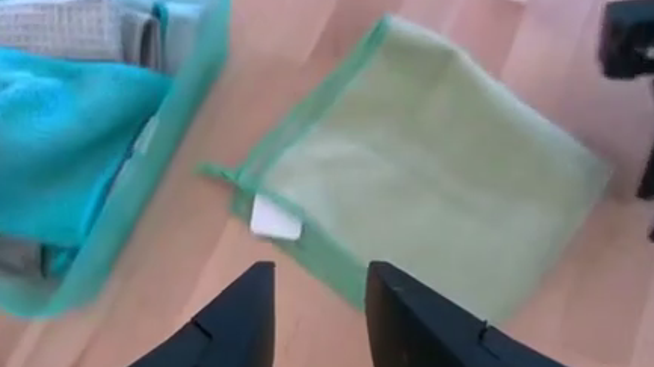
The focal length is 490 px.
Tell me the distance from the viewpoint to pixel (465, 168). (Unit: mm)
369 mm
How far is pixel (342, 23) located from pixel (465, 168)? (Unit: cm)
15.1 cm
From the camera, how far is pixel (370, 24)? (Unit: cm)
40.2 cm
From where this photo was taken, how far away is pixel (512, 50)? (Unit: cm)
40.2 cm
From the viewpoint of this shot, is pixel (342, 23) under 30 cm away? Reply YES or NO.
NO
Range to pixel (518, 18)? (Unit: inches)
16.2 in
